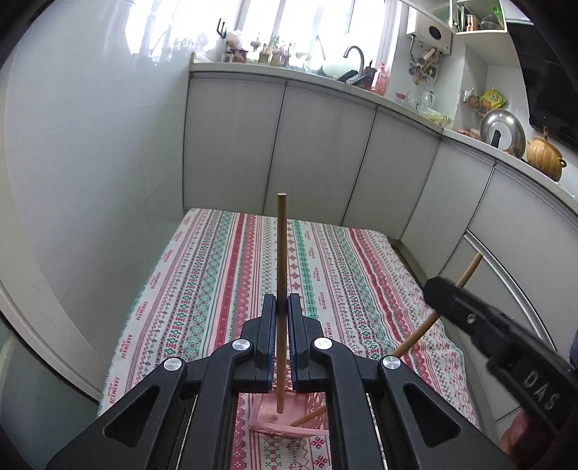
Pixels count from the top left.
### Which is the far one, the spot at (298,345) or the striped cloth near (202,289)?
The striped cloth near (202,289).

### How far is it from the striped cloth near (202,289) over to the pink basket near (289,427)? Use centimeters.
28.0 centimetres.

### Please report the distance between the lens and the spot at (335,347). Use centimeters.
7.6 centimetres.

### Estimate depth: the pink basket near (289,427). Use centimeters.
13.6 centimetres.

### The spot at (298,345) to the spot at (289,105), how far? Use centimeters.
91.8 centimetres.

### please estimate depth for the spot at (186,106)
Use centimeters.
73.8 centimetres.

### I want to know how far the spot at (335,347) is from the spot at (249,314). Use centimeters.
29.2 centimetres.

### Report the depth value at the spot at (289,105). Use centimeters.
77.3 centimetres.

